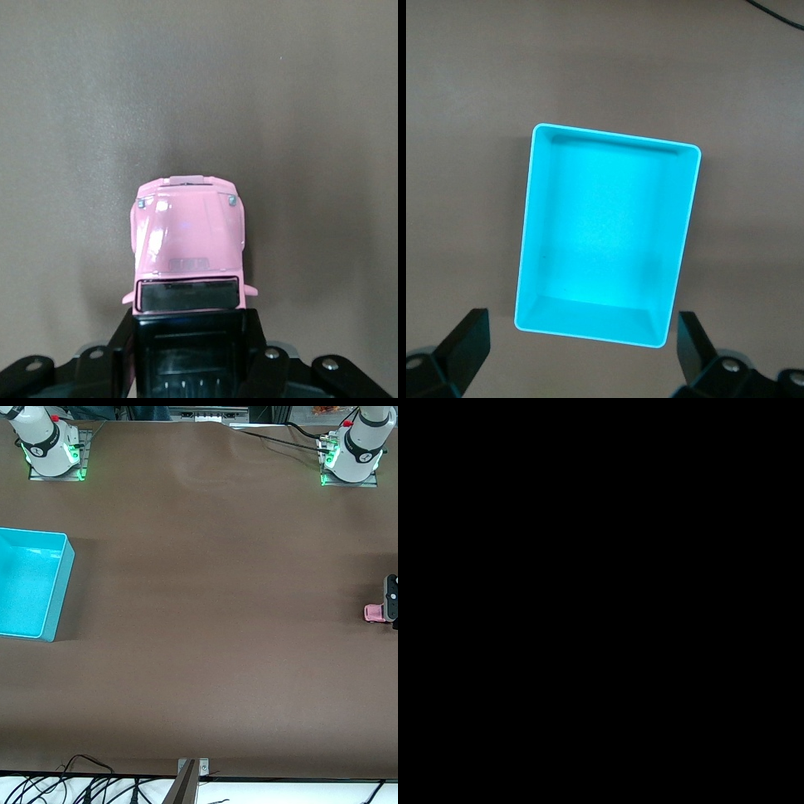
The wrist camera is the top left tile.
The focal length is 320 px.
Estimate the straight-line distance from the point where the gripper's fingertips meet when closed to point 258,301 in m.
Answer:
0.036

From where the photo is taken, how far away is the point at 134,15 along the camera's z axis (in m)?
0.155

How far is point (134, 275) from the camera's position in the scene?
0.165 m

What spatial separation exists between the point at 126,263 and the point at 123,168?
48mm

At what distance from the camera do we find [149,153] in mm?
160

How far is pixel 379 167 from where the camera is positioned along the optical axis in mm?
165

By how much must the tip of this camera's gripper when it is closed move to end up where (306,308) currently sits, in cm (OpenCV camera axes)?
(6.1, -0.5, 0.5)

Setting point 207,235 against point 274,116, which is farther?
point 274,116

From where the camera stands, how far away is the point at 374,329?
171 millimetres

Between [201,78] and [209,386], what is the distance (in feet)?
0.445

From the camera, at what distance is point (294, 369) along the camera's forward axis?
0.110 meters

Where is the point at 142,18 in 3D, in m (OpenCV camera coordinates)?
(-0.027, -0.087, 0.155)

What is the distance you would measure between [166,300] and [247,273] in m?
0.058

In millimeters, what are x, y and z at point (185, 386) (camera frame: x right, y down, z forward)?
(-5, 71, 121)

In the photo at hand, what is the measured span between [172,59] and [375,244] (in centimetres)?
14.3

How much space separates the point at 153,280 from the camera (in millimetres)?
126

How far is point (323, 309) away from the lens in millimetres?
169

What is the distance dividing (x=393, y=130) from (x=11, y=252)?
0.205m

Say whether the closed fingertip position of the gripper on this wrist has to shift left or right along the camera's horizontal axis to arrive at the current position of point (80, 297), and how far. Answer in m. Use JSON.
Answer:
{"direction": "left", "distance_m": 0.057}

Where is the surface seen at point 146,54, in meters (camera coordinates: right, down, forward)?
(-0.025, -0.070, 0.156)

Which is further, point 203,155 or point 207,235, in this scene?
point 203,155

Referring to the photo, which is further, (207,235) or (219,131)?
(219,131)

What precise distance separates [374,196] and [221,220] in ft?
0.299

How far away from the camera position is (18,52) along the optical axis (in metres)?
0.155
